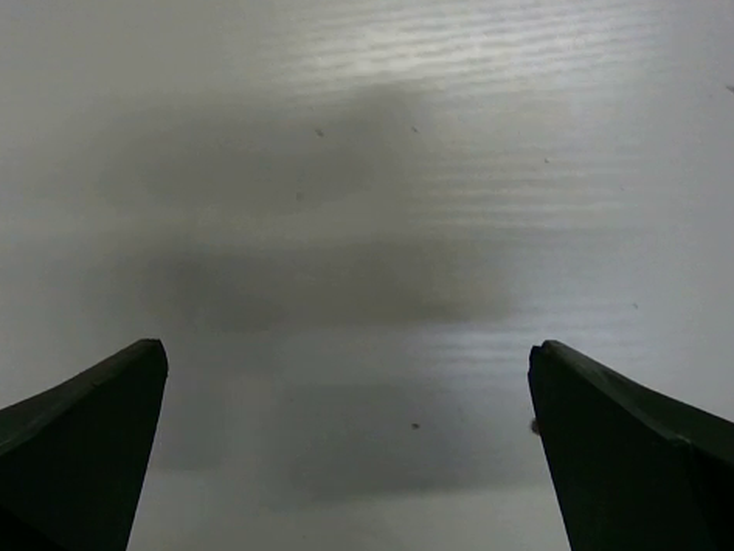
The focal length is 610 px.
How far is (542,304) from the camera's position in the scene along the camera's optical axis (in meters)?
0.195

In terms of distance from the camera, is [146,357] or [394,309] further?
[394,309]

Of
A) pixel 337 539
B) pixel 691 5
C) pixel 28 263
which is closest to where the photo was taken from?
pixel 691 5

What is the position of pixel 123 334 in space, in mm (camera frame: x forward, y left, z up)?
(199, 80, -19)

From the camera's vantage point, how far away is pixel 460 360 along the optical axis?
0.656 feet

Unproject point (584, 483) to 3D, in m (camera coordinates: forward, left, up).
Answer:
(0.116, -0.041, -0.039)

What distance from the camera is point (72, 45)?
175 mm

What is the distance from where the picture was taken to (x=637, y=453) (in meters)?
0.095

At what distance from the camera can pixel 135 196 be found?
187 mm

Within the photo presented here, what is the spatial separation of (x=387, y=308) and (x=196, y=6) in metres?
0.106

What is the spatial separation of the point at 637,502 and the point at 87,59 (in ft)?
0.584

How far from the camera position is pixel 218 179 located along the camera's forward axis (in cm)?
18.5

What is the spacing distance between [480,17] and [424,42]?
1.7 cm

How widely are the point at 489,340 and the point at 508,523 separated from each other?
6.9 centimetres

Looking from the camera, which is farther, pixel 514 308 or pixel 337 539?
pixel 337 539

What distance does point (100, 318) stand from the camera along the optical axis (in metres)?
0.197

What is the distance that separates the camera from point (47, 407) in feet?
0.328

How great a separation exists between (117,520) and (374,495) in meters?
0.112

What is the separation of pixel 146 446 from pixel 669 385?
16.2 centimetres

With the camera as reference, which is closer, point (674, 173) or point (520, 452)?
point (674, 173)

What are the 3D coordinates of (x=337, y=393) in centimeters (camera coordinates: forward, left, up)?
(20.3, 1.0, -3.9)

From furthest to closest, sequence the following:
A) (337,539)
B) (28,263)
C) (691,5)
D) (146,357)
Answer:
(337,539) → (28,263) → (691,5) → (146,357)

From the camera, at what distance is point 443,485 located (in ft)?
0.697
